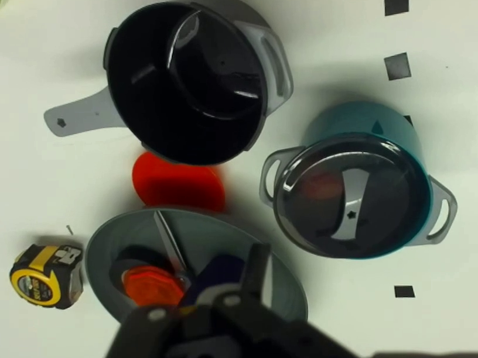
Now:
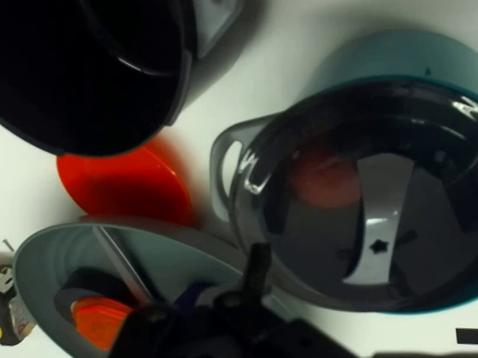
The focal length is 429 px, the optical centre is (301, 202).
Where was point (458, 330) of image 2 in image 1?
[395, 287]
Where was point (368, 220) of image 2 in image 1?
[346, 203]
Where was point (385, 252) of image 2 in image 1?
[354, 218]
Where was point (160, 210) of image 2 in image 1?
[200, 203]
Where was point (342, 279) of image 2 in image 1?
[330, 235]
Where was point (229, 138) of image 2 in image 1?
[274, 158]
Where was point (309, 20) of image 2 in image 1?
[310, 91]
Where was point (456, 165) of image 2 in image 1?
[388, 176]
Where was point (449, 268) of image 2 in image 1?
[386, 230]
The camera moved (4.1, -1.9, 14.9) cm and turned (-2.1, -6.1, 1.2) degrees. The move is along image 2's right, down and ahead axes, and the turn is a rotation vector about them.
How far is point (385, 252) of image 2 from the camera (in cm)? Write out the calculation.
Match in image 1: (354, 218)
Lens distortion: small
With the camera's turn undone = (354, 218) rotated by (2.1, 6.1, -1.2) degrees = (401, 201)
Disparity in y = 201 − 252 = -51 px
Pixels from centre = 201 − 202 = -1 px
Depth = (focal length × move down − pixels from centre × move ahead) ÷ disparity = (429 × (-1.9) − (-1) × 14.9) ÷ (-51) = (-815.1 − (-14.9)) ÷ (-51) = -800.2 ÷ (-51) = 15.7 cm
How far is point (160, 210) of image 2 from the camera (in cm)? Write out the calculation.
Match in image 1: (200, 203)
Lens distortion: small
With the camera's turn undone = (200, 203) rotated by (2.1, 6.1, -1.2) degrees = (247, 189)
Disparity in x = 247 − 160 = 87 px
Pixels from centre = 247 − 301 = -54 px
Depth = (focal length × move right − pixels from centre × move ahead) ÷ disparity = (429 × 4.1 − (-54) × 14.9) ÷ 87 = (1758.9 − (-804.6)) ÷ 87 = 2563.5 ÷ 87 = 29.5 cm
